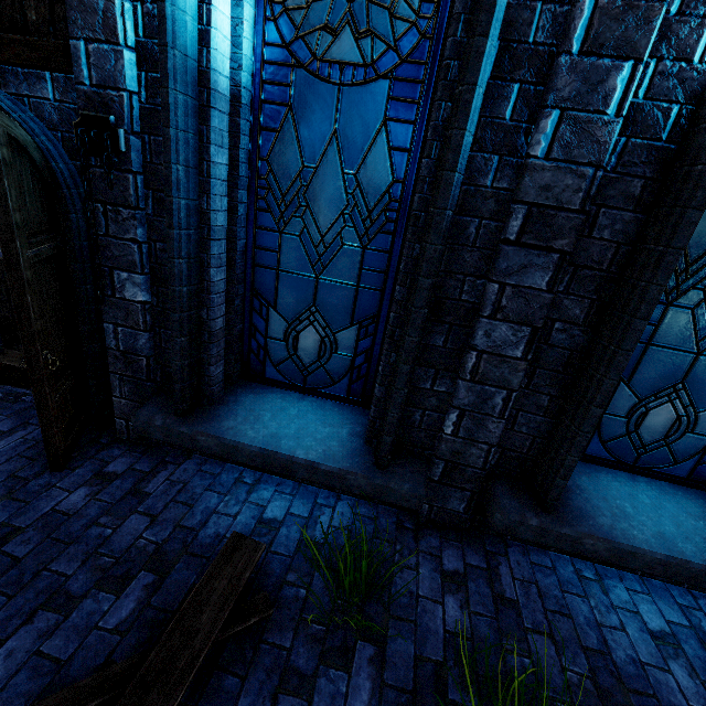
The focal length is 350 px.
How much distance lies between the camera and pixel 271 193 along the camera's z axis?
2.84m

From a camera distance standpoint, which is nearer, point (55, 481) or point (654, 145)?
point (654, 145)

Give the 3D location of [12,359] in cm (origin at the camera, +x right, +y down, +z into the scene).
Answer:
(-418, 7, 434)

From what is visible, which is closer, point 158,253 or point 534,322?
point 534,322

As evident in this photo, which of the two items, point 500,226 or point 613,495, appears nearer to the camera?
point 500,226

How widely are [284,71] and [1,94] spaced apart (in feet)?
6.97

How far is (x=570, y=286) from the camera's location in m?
2.30

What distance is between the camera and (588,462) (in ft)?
10.3

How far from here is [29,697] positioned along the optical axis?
1.75 m

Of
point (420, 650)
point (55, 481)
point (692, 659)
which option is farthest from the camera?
point (55, 481)

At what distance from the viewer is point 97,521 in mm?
2662

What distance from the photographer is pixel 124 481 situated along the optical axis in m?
3.04

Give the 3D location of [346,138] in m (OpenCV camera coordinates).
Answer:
(-0.04, -1.58, 2.60)

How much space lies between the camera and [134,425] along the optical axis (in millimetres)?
2961

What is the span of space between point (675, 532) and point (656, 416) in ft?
2.82

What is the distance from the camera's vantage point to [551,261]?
2.21 metres

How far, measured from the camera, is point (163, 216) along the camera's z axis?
105 inches

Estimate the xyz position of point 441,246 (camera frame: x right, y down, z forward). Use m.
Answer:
(0.54, -0.64, 2.14)

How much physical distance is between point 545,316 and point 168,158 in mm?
2633

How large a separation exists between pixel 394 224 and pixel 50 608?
3.36 metres

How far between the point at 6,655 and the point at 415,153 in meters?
3.88

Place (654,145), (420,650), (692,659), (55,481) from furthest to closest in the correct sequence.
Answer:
(55,481), (692,659), (420,650), (654,145)

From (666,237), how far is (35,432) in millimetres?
5162
